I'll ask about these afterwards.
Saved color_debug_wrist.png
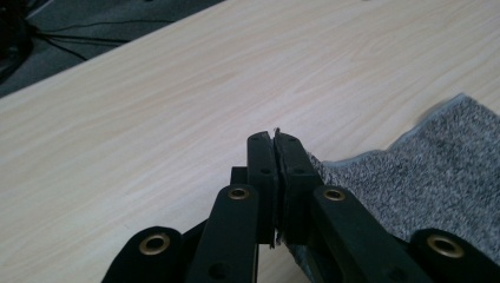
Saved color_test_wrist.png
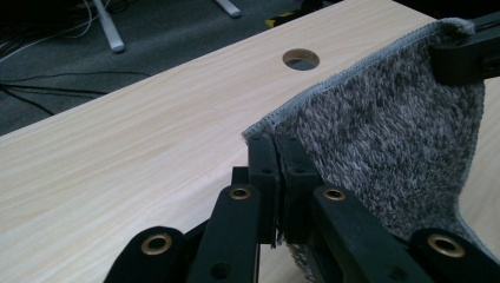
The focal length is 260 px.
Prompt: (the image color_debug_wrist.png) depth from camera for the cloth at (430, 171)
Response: Roughly 20.7 centimeters

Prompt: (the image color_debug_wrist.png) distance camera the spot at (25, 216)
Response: Roughly 21.5 centimeters

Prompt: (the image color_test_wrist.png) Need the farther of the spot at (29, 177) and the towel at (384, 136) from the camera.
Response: The spot at (29, 177)

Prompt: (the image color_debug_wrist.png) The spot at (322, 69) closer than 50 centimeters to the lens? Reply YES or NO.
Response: YES

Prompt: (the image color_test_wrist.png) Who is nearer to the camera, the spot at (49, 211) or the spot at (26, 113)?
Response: The spot at (49, 211)

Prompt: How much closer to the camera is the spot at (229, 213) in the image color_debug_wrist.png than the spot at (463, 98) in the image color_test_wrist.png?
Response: 7.2 centimeters

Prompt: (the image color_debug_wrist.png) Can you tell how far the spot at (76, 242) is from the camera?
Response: Roughly 20.1 centimeters

